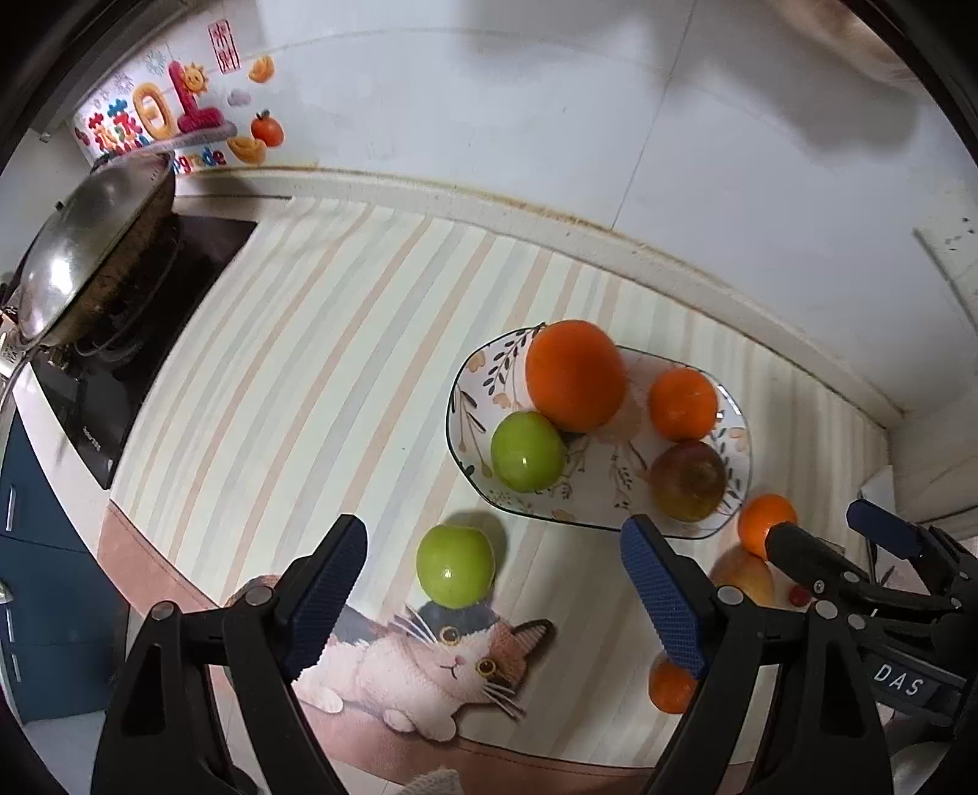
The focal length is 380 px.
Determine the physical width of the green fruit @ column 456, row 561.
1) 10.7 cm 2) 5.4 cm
2
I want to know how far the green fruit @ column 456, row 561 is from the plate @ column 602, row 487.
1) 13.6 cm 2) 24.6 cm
1
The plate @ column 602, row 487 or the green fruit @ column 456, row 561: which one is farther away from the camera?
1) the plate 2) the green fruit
1
